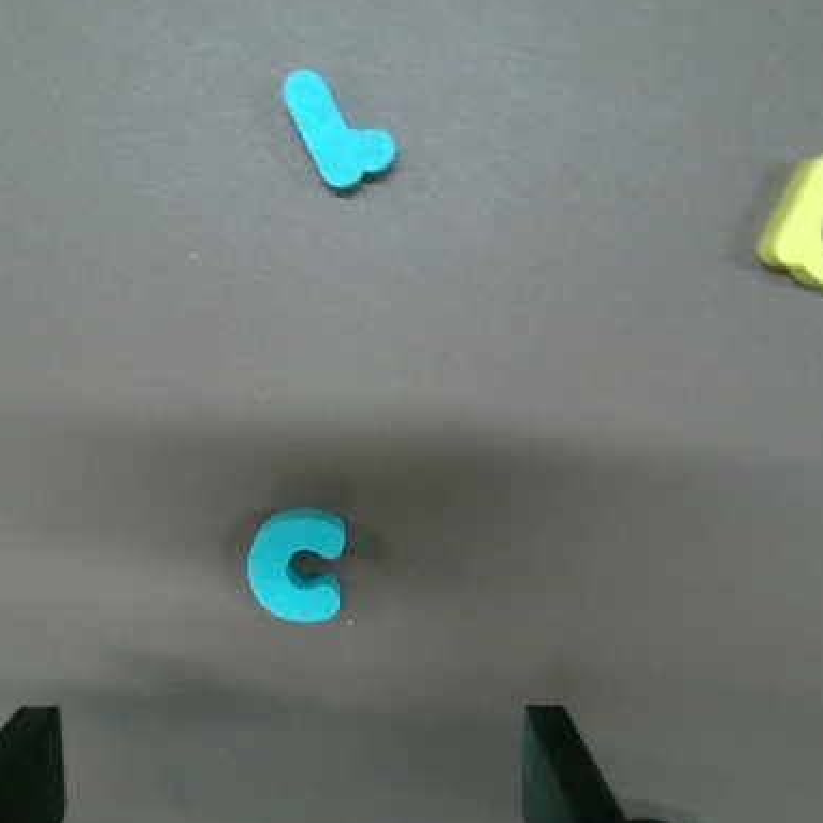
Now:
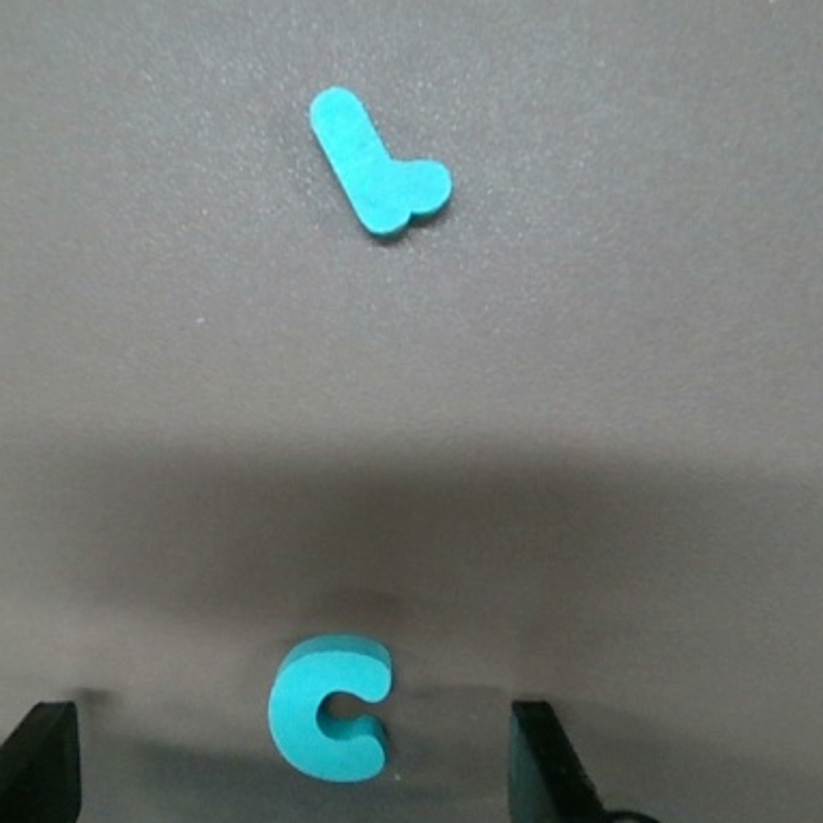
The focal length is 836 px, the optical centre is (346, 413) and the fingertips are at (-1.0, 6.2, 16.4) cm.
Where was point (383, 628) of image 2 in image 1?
[340, 505]
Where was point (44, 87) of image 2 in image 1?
[65, 61]
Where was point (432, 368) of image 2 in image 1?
[380, 296]
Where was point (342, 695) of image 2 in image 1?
[306, 553]
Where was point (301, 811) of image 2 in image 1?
[272, 674]
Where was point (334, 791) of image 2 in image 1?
[299, 634]
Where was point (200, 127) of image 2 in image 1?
[194, 98]
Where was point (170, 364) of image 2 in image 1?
[169, 290]
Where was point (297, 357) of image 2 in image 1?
[272, 286]
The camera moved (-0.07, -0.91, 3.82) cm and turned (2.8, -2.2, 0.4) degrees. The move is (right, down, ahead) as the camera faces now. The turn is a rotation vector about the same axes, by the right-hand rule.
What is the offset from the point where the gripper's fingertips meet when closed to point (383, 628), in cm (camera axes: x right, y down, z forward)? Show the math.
Same point in image 1: (340, 505)
Lens distortion: small
Corrected for the turn = (340, 505) rotated by (-2.8, 2.2, -0.4) degrees = (373, 547)
Shift in y = 547 − 628 = -81 px
Pixels from centre = 547 − 413 = 134 px
Depth = (focal length × move down − pixels from centre × move ahead) ÷ shift = (836 × (-0.91) − 134 × 3.82) ÷ (-81) = (-760.76 − 511.88) ÷ (-81) = -1272.64 ÷ (-81) = 15.7 cm
Right of the camera = (x − centre x) × depth ÷ focal length = (383 − 346) × 15.7 ÷ 836 = 0.7 cm
Down from the camera = (y − centre y) × depth ÷ focal length = (628 − 413) × 15.7 ÷ 836 = 4.0 cm
From the fingertips = (right, down, depth) − fingertips = (0.7, 4.0, 15.7) − (-1.0, 6.2, 16.4) = (1.7, -2.2, -0.7) cm
Between the fingers? no
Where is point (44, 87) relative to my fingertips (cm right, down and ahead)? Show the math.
Same point in image 1: (65, 61)
Lens distortion: small
Corrected for the turn = (65, 61) rotated by (-2.8, 2.2, -0.4) degrees = (103, 114)
Shift in x = 103 − 44 = 59 px
Pixels from centre = 103 − 346 = -243 px
Depth = (focal length × move right − pixels from centre × move ahead) ÷ shift = (836 × (-0.07) − (-243) × 3.82) ÷ 59 = (-58.52 − (-928.26)) ÷ 59 = 869.74 ÷ 59 = 14.7 cm
Right of the camera = (x − centre x) × depth ÷ focal length = (44 − 346) × 14.7 ÷ 836 = -5.3 cm
Down from the camera = (y − centre y) × depth ÷ focal length = (87 − 413) × 14.7 ÷ 836 = -5.7 cm
From the fingertips = (right, down, depth) − fingertips = (-5.3, -5.7, 14.7) − (-1.0, 6.2, 16.4) = (-4.3, -11.9, -1.7) cm
Between the fingers? no
